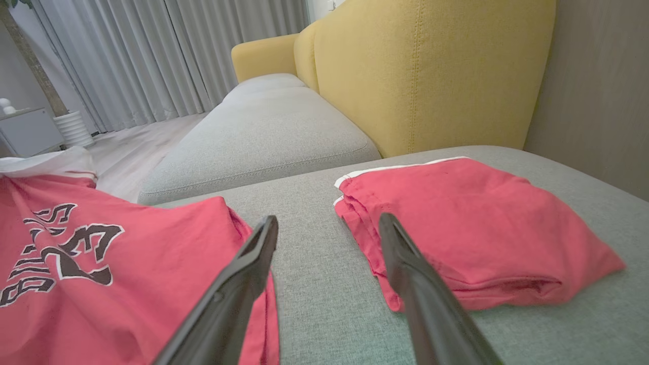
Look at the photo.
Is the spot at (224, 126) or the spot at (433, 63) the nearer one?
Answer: the spot at (433, 63)
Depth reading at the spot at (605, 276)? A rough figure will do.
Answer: 17 centimetres
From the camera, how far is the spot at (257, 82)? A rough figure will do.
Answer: 189 centimetres
